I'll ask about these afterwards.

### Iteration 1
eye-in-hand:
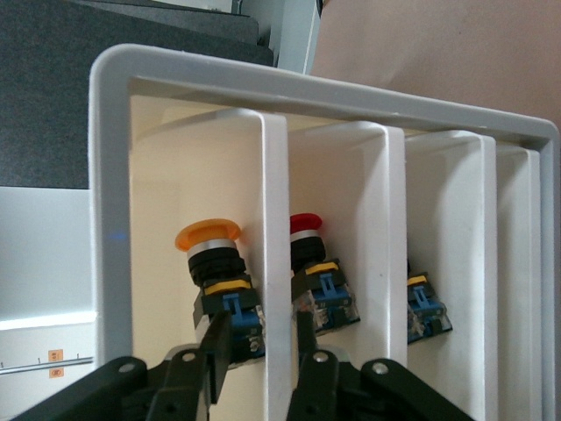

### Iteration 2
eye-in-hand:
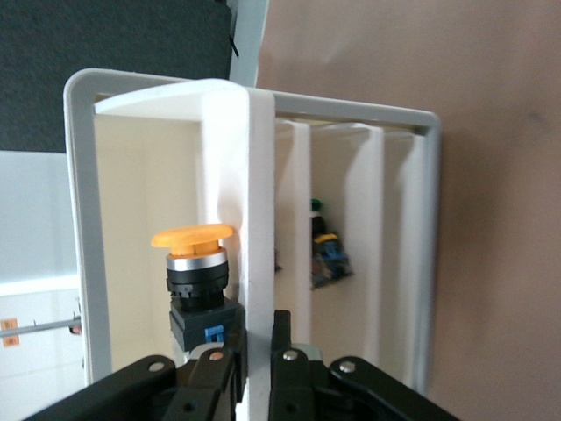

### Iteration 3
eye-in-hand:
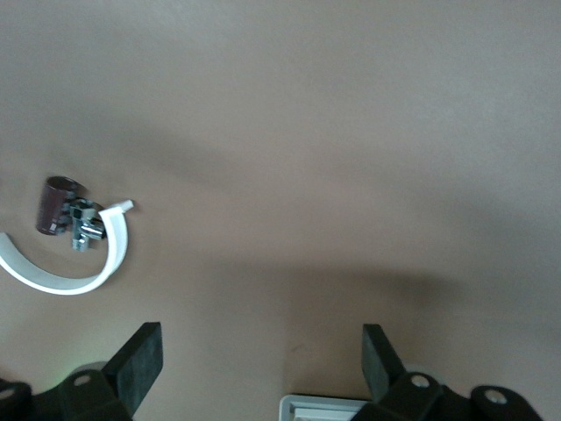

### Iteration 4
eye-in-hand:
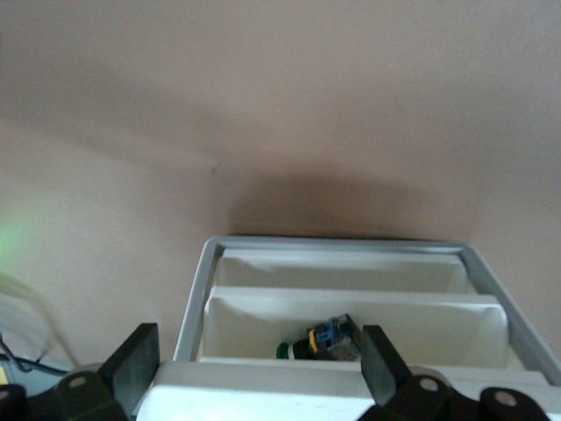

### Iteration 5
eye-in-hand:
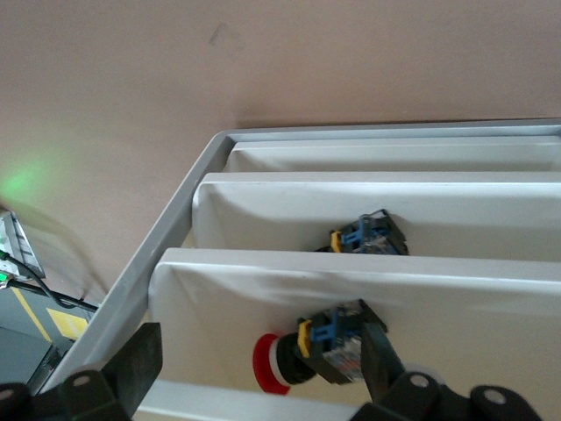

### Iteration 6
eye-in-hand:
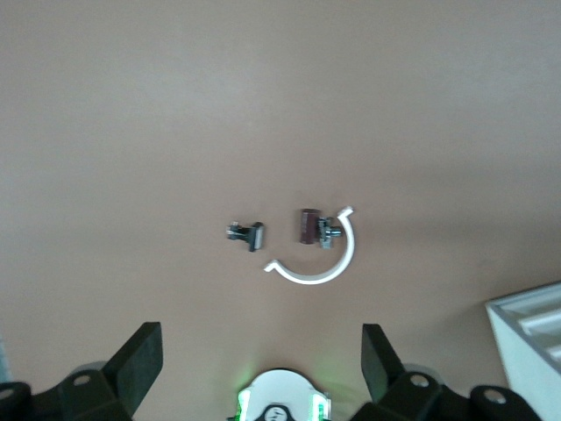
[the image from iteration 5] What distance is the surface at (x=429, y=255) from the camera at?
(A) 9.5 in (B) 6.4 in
A
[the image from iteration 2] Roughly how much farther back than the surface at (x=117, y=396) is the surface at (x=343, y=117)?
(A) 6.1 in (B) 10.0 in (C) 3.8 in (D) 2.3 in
A
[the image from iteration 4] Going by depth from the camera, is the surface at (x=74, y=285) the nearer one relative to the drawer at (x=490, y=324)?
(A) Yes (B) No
B
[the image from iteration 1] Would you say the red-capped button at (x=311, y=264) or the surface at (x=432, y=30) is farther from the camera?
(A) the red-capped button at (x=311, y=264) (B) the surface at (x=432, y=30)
B
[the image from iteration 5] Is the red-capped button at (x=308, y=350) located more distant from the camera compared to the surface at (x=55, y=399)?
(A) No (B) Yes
B
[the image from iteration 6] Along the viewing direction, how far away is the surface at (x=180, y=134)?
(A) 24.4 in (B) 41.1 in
A
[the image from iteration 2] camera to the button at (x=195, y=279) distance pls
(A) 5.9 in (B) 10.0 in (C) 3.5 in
A
